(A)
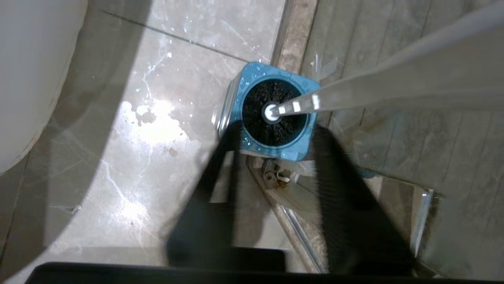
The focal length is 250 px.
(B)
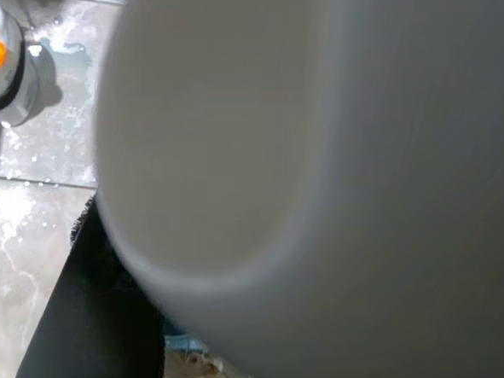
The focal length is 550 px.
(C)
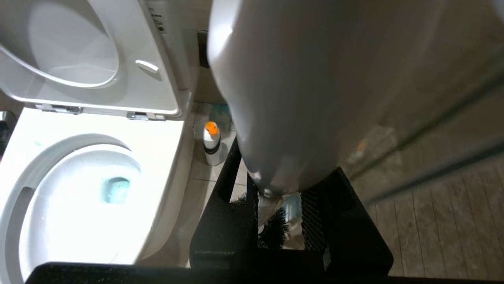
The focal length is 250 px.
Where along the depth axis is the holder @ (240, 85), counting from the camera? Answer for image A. around 28.3 cm
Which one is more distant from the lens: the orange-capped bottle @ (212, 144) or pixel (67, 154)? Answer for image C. the orange-capped bottle @ (212, 144)
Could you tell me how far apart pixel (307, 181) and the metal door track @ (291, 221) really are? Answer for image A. around 16.7 cm
